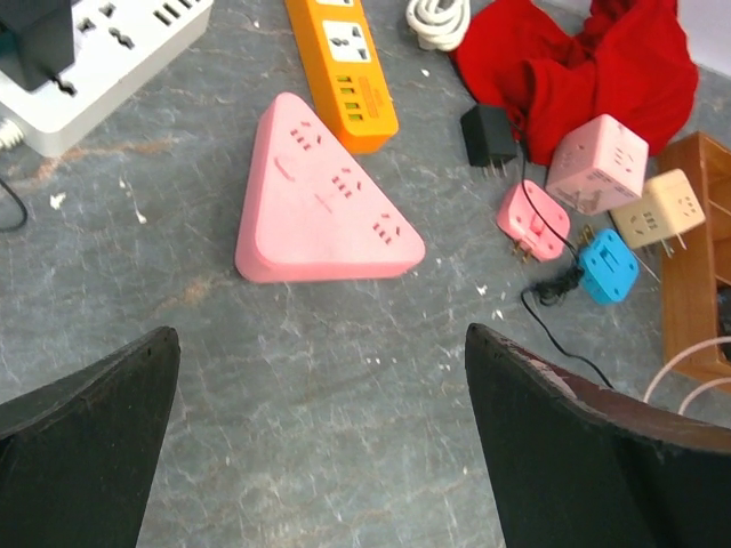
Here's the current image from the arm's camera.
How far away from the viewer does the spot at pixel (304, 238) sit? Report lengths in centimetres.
That's 29.9cm.
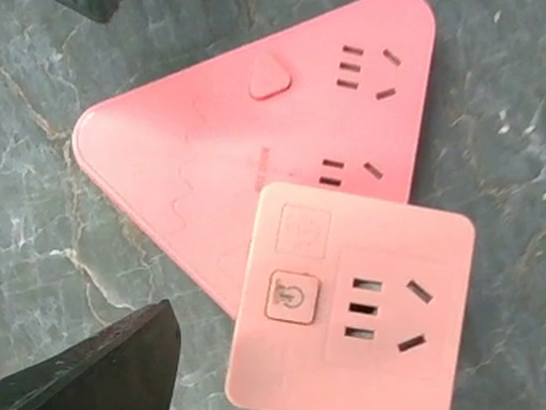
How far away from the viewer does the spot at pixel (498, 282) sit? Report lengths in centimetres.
That's 25.8cm.
